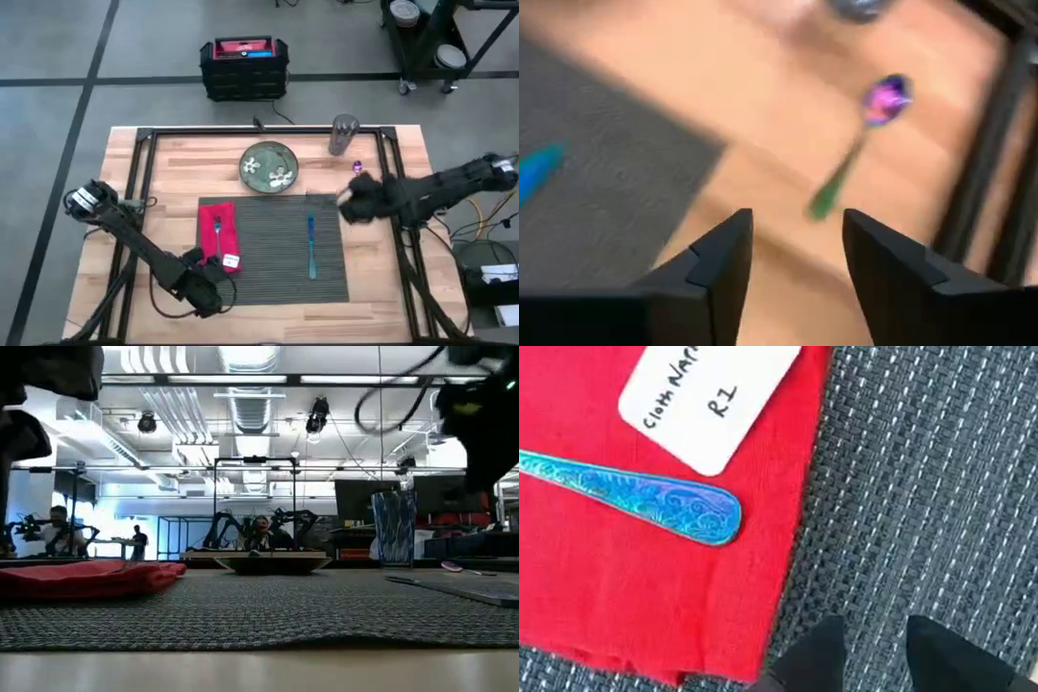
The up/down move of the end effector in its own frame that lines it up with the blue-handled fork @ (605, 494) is 3 centimeters up.
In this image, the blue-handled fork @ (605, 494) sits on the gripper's left.
